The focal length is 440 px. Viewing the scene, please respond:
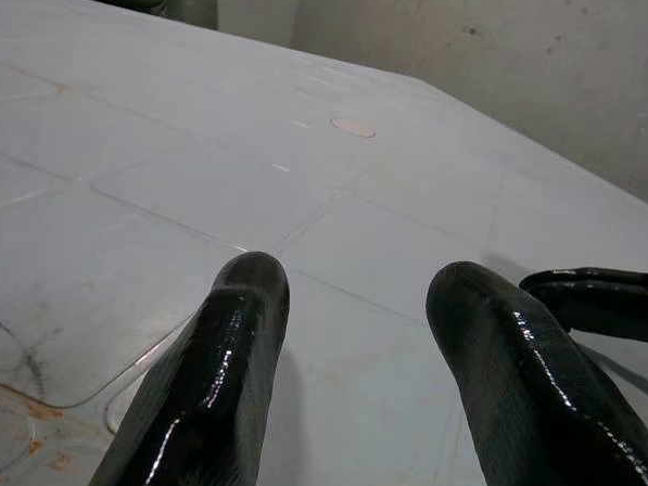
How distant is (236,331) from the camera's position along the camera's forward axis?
0.067 metres

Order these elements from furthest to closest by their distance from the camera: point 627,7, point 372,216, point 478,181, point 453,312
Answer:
1. point 627,7
2. point 478,181
3. point 372,216
4. point 453,312

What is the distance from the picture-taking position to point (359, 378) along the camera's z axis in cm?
17.1

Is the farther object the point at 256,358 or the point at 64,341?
the point at 64,341

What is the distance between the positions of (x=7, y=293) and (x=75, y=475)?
0.077m

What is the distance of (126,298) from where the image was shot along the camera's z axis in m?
0.172

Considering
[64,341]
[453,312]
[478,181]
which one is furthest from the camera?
[478,181]

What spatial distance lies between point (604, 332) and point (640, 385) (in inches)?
1.59

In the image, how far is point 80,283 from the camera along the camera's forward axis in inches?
6.74

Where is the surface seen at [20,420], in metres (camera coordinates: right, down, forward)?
(-0.084, 0.049, 0.122)

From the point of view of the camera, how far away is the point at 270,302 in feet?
0.272

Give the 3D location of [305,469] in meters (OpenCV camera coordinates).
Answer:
(-0.006, 0.069, 0.134)

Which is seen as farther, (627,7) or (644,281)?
(627,7)

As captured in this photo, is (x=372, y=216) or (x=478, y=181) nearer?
(x=372, y=216)

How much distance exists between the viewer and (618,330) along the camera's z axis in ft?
0.696

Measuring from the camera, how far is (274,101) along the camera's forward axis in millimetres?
458

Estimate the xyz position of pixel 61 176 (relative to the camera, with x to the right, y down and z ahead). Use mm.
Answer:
(-138, -35, 231)

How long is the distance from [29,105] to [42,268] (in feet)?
0.576

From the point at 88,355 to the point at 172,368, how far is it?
102mm

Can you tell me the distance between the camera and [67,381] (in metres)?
0.136

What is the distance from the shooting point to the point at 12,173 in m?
0.221

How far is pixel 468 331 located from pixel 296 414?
85mm

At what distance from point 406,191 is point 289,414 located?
241mm
